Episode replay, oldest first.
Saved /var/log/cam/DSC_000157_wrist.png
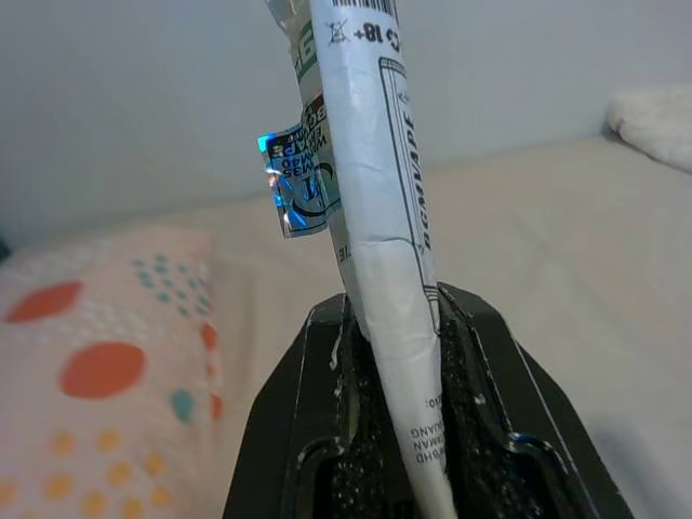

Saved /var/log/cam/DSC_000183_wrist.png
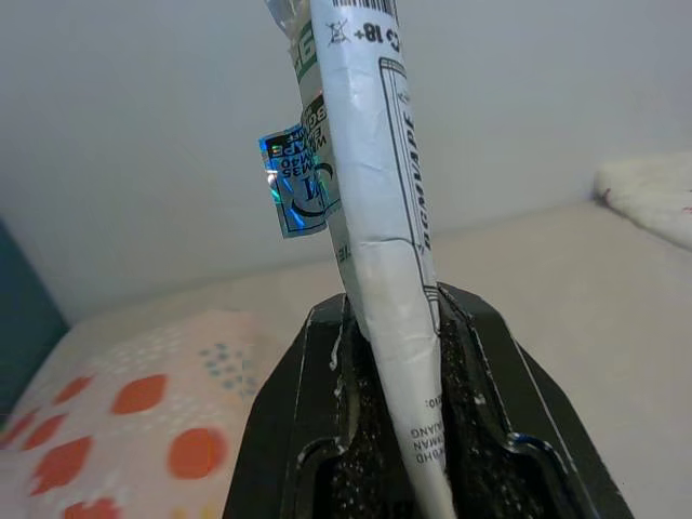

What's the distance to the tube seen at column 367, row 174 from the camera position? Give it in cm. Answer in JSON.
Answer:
{"answer_cm": 6.4}
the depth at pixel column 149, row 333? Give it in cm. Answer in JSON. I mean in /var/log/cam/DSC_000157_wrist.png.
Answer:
{"answer_cm": 39.5}
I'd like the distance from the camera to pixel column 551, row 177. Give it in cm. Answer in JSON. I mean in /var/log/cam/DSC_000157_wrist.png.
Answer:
{"answer_cm": 82.9}
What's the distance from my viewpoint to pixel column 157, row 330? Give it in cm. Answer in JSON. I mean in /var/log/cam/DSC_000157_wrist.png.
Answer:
{"answer_cm": 40.5}
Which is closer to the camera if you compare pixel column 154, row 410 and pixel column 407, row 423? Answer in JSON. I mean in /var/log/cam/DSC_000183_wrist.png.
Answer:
{"answer": "pixel column 407, row 423"}
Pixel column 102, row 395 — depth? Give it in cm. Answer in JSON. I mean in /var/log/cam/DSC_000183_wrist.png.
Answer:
{"answer_cm": 50.6}
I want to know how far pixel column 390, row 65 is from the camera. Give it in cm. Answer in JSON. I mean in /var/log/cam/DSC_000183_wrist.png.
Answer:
{"answer_cm": 6.7}
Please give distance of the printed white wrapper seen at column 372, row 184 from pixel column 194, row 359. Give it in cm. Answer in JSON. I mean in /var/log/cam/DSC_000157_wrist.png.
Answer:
{"answer_cm": 39.5}
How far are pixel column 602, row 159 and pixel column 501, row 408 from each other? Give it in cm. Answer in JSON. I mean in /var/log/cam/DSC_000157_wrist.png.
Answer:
{"answer_cm": 96.3}
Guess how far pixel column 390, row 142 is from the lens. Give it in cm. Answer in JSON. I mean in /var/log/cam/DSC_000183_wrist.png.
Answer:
{"answer_cm": 6.5}
